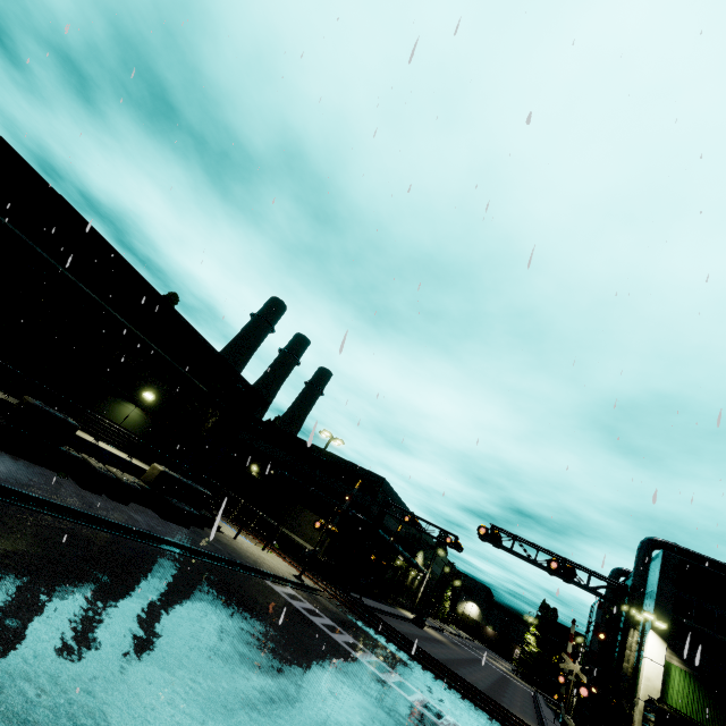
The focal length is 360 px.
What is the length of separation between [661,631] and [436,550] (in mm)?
40669

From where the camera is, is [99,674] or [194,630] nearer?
[99,674]

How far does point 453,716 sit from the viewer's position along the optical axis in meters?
16.5

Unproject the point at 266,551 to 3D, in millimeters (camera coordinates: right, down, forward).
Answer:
(-7318, 14252, 27391)

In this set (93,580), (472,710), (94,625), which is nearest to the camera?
(94,625)

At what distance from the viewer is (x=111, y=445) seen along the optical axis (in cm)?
1839

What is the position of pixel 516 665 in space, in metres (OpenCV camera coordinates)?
(29.24, 57.52, 69.06)

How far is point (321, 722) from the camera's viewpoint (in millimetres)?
8914

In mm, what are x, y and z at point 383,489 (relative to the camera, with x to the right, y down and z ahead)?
(2284, 13763, 39500)

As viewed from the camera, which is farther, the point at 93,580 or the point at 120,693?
the point at 93,580

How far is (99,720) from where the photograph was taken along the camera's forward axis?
5.18m

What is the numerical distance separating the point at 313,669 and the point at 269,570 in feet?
35.2

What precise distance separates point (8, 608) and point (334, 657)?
12.0 m

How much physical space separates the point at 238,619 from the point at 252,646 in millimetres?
1564

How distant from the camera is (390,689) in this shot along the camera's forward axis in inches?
581

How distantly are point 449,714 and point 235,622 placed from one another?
12106 mm

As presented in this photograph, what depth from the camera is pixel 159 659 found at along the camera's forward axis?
24.2 ft

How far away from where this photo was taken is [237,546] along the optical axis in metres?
22.6

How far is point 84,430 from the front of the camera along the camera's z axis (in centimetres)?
1725

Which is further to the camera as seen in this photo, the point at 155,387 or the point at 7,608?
the point at 155,387

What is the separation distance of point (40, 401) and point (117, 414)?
4.19 metres

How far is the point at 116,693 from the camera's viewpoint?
19.2 feet

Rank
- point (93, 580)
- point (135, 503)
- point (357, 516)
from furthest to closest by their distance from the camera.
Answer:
1. point (357, 516)
2. point (135, 503)
3. point (93, 580)
